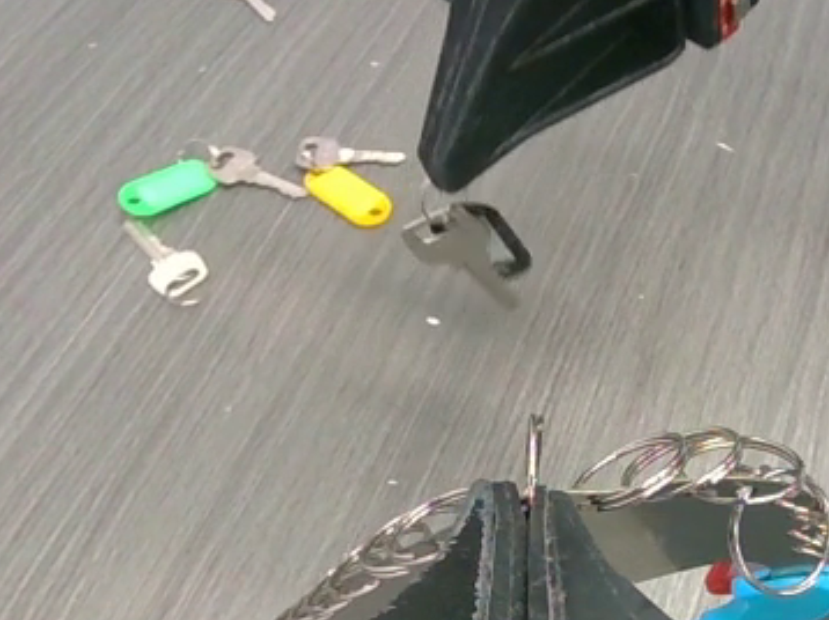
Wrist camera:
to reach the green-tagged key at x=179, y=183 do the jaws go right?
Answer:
no
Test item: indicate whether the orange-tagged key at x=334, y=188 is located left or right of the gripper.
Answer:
left
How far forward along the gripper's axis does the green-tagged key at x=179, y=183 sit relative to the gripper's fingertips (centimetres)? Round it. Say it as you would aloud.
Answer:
twenty-seven centimetres
